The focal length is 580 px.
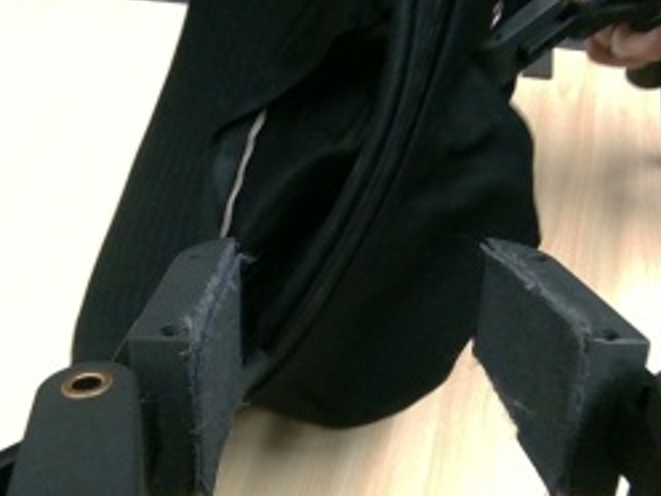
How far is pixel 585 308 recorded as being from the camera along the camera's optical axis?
0.256 feet

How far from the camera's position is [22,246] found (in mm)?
345

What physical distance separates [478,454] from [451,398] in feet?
0.09

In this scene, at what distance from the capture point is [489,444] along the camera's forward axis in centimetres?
27.0

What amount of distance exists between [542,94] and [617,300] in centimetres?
17.0

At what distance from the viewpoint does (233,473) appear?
26.4 cm

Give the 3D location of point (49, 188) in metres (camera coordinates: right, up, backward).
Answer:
(-0.186, 0.040, -0.374)

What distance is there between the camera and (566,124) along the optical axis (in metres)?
0.40

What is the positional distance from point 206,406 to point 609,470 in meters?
0.05

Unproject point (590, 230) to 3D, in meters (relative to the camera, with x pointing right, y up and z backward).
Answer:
(0.151, 0.010, -0.342)

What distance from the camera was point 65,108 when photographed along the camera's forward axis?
42.6 centimetres

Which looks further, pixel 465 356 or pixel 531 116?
pixel 531 116

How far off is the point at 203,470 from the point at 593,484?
0.05 m

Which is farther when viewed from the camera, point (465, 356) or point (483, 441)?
point (465, 356)

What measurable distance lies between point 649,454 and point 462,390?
22.4 cm

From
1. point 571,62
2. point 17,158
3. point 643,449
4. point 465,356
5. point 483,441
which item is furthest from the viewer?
point 571,62

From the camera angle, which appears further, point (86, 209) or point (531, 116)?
point (531, 116)

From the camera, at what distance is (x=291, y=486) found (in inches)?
10.26

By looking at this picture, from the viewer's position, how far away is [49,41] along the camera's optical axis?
48.0 centimetres

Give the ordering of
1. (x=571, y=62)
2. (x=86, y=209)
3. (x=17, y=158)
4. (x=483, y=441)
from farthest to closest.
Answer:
1. (x=571, y=62)
2. (x=17, y=158)
3. (x=86, y=209)
4. (x=483, y=441)

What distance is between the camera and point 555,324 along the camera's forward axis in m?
0.08

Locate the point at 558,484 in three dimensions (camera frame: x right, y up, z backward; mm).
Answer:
(31, -32, -78)
